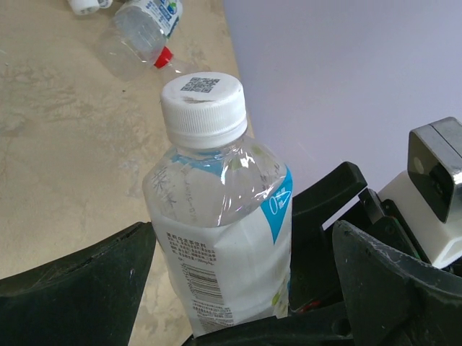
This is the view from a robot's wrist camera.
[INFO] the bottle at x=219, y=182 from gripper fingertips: 39 millimetres.
